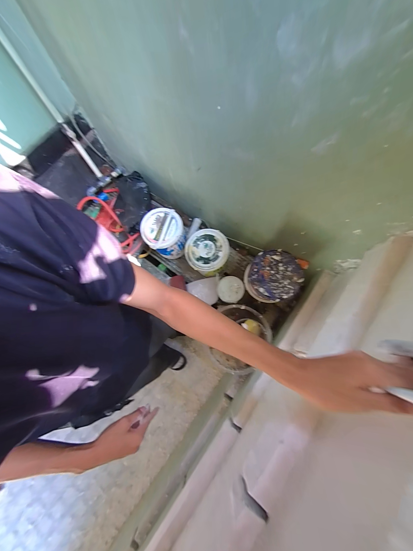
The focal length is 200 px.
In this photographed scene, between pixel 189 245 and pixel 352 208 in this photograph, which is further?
pixel 189 245

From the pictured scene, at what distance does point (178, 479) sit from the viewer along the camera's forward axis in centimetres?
79.7

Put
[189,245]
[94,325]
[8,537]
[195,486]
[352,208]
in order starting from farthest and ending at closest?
[8,537] > [189,245] > [195,486] > [352,208] > [94,325]

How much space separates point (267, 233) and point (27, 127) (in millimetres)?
996

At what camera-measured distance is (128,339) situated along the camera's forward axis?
1.579 ft

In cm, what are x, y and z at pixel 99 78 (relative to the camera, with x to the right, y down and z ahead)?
(-35.4, -65.3, 65.4)

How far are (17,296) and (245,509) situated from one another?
0.45 m

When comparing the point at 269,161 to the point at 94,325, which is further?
the point at 269,161

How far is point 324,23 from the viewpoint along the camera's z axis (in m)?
0.25

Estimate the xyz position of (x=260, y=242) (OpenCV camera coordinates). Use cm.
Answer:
(22.4, -13.8, 81.5)

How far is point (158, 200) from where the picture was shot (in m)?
1.07

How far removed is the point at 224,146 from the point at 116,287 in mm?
467

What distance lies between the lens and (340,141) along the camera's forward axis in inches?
14.03

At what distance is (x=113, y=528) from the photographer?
3.784 feet

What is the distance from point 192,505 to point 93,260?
72.9 cm

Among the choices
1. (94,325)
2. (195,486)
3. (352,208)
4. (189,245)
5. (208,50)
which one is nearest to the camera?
(94,325)

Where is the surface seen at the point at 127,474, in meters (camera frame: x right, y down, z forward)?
(-0.491, 1.240, 1.230)

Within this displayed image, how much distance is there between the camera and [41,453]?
0.36m

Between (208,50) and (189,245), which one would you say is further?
(189,245)

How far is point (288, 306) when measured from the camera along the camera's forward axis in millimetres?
911

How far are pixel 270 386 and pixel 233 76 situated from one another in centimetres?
76.9

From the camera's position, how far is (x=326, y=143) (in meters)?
0.37

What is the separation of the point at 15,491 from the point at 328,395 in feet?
6.62
